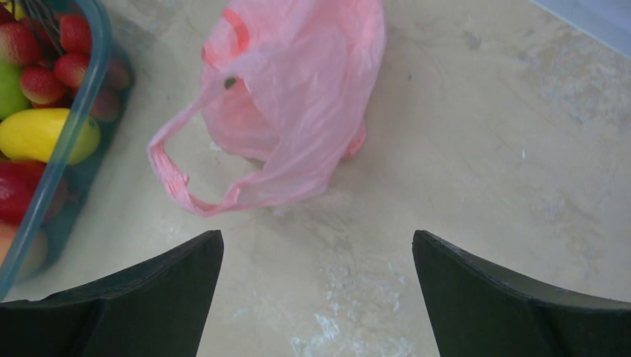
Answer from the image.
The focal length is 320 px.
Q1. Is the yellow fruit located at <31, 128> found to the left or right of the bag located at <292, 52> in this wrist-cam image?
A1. Left.

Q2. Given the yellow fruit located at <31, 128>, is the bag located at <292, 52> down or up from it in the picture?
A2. Up.

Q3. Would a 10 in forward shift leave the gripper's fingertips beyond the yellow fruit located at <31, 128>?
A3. Yes.

